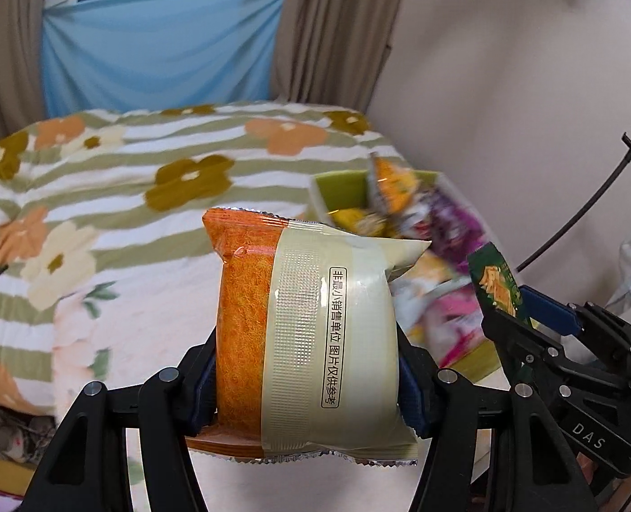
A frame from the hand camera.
Q: The spot at pixel [459, 384] — depth? Round it. Say it as you would aloud.
A: seven centimetres
Q: Looking at this photo, would you say the spot at pixel [369, 403] is nearer to the camera than the spot at pixel [132, 133]? Return a boolean.
A: true
Q: From where the camera sits, does the spot at pixel [362, 332] lie nearer than the spot at pixel [340, 464]? Return a boolean.
A: true
Q: Does the spot at pixel [219, 349] lie farther from the camera than the spot at pixel [253, 215]? Return a boolean.
A: false
Q: Q: distance between the spot at pixel [219, 349] and the spot at pixel [362, 332]? Round it. Say it as you would aloud.
A: five centimetres
